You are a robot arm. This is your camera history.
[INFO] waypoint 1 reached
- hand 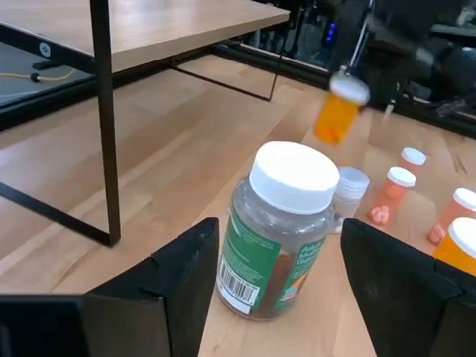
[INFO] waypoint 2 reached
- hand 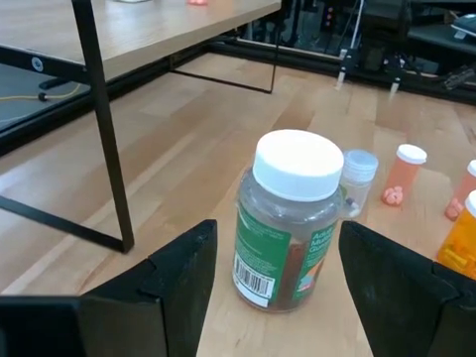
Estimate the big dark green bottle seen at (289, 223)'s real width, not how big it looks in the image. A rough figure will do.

Just about 6 centimetres.

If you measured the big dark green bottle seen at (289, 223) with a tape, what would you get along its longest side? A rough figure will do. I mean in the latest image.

around 12 centimetres

